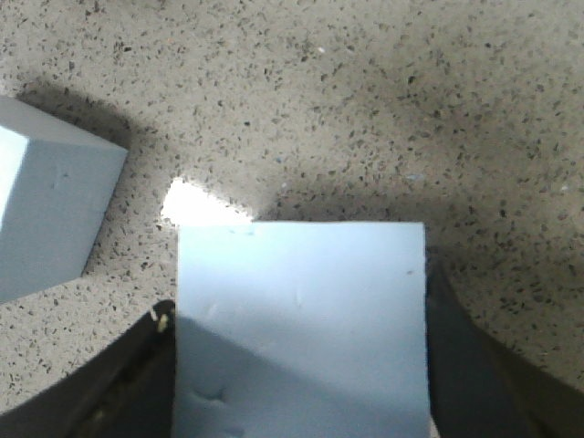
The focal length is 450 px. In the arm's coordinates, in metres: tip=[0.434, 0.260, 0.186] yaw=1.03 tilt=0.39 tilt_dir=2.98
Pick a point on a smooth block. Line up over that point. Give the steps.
Smooth block: pixel (59, 171)
Where the gripper would land: (300, 331)
Offset right in the image ≈ -0.083 m
Offset up in the image ≈ 0.047 m
Image right, in the arm's axes = (cos(yaw), sin(yaw)) = (cos(1.03), sin(1.03)) = (0.515, 0.857)
Image up, in the arm's axes = (-sin(yaw), cos(yaw)) = (-0.857, 0.515)
Move = offset right × image right + offset up × image up = -0.083 × (0.515, 0.857) + 0.047 × (-0.857, 0.515) = (-0.083, -0.047) m
New position = tip + move = (0.434, 0.260) + (-0.083, -0.047) = (0.351, 0.213) m
Length of the move = √((-0.083)² + (-0.047)²) = 0.095 m
Lined up before the move (within 0.02 m)? 0.095 ≥ 0.02, so no
